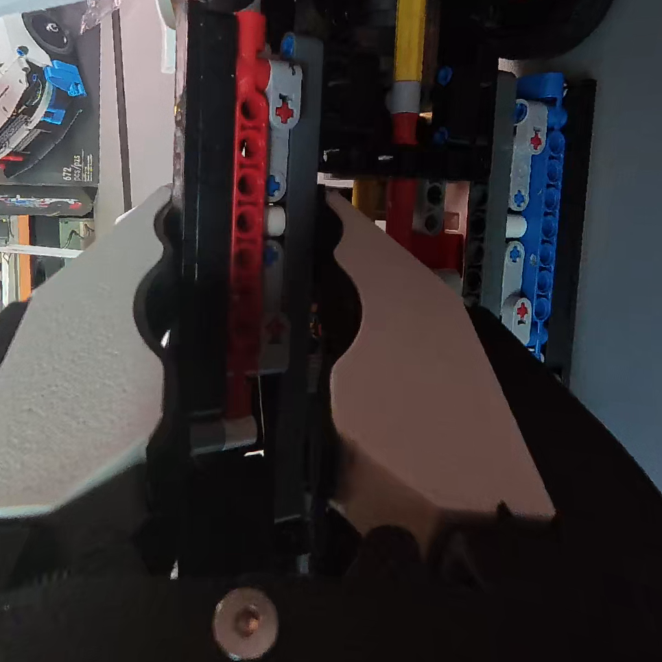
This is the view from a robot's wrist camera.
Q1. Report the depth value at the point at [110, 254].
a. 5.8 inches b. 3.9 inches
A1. b. 3.9 inches

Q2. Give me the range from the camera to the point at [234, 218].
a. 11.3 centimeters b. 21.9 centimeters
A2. a. 11.3 centimeters

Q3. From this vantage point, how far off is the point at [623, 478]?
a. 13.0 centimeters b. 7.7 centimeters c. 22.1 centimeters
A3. b. 7.7 centimeters

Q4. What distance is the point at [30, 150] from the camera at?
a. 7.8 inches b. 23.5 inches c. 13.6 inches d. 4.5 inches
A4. b. 23.5 inches

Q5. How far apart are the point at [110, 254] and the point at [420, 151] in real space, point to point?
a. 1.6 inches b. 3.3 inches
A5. b. 3.3 inches

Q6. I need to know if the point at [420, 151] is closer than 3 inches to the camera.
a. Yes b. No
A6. b. No

